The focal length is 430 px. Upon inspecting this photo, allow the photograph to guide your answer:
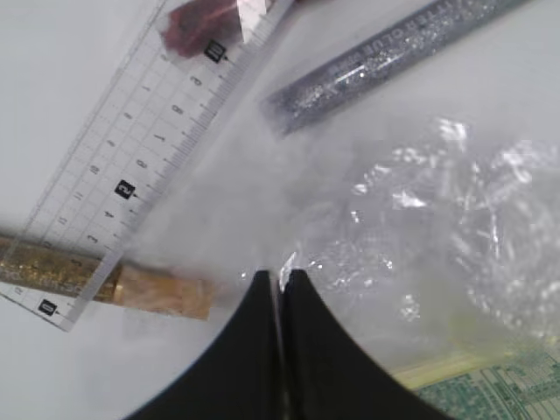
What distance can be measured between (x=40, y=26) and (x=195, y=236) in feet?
0.27

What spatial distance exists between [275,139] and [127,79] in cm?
5.0

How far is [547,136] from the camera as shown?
0.15m

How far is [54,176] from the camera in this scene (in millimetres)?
133

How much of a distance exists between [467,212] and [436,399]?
0.219ft

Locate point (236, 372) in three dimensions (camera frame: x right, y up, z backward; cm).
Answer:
(-0.8, -3.0, -7.2)

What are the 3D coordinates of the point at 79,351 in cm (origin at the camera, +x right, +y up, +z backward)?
(-7.8, -6.1, -16.8)

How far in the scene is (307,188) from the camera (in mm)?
151

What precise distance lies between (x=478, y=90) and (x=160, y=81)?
4.01 inches

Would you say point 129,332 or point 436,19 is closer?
point 436,19

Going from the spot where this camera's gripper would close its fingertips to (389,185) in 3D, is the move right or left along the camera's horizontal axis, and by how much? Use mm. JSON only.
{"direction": "right", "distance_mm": 39}

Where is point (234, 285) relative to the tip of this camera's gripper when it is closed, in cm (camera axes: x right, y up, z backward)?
(-1.6, -0.9, -4.0)

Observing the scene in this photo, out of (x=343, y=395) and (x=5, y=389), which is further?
(x=5, y=389)

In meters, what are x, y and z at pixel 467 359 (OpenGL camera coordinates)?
(0.072, -0.064, -0.167)

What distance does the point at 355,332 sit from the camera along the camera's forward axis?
166 millimetres

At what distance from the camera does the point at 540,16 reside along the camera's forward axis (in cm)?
13.7

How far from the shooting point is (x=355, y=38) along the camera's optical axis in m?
0.14

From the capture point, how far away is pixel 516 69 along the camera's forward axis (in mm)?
141

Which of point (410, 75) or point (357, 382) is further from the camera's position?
point (410, 75)

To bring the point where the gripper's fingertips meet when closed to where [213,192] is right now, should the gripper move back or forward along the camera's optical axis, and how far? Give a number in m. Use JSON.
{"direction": "forward", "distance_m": 0.030}

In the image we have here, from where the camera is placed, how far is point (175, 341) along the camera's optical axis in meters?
0.17

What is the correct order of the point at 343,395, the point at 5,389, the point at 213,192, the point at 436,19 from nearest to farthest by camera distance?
the point at 343,395
the point at 436,19
the point at 213,192
the point at 5,389

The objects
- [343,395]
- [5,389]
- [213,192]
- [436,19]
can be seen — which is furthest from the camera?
[5,389]

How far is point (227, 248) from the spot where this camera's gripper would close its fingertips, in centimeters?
4.1

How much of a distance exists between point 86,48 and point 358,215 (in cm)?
10.6

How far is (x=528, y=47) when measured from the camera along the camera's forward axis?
14.0cm

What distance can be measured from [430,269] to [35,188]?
5.67 inches
